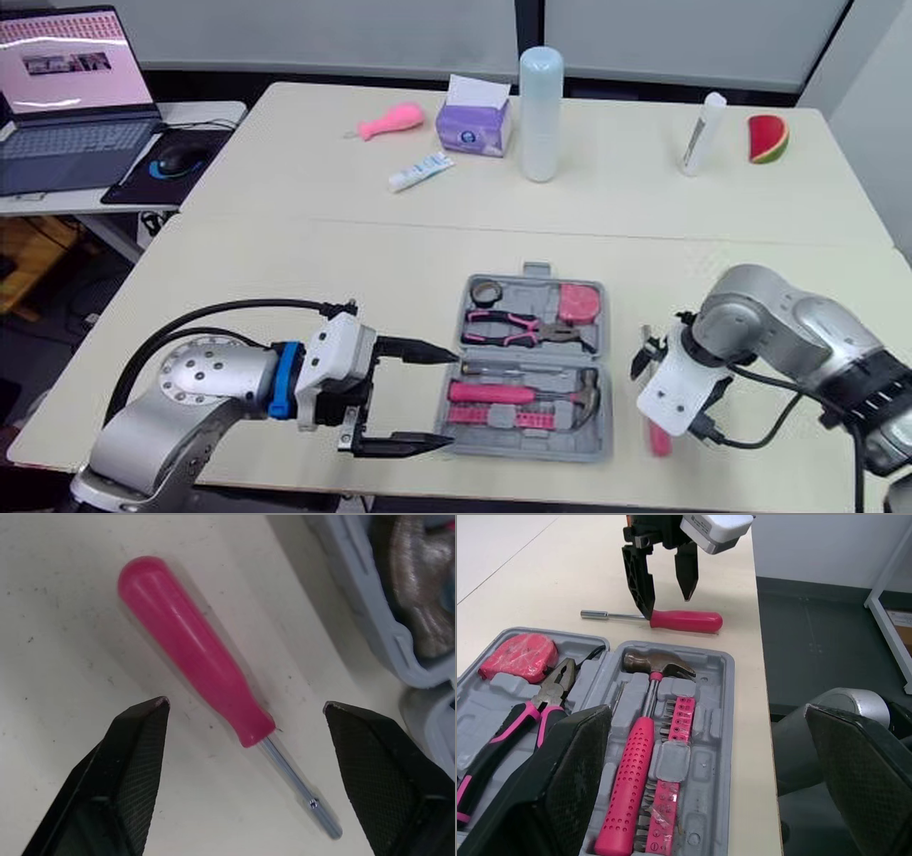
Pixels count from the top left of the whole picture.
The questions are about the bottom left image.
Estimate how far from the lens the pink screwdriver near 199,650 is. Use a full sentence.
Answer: Seen from the camera, the pink screwdriver near 199,650 lies at a depth of 10.4 cm.
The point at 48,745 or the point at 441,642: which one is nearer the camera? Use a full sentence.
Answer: Of the point at 48,745 and the point at 441,642, the camera is closer to the point at 441,642.
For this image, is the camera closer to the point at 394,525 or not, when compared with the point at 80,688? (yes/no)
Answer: yes
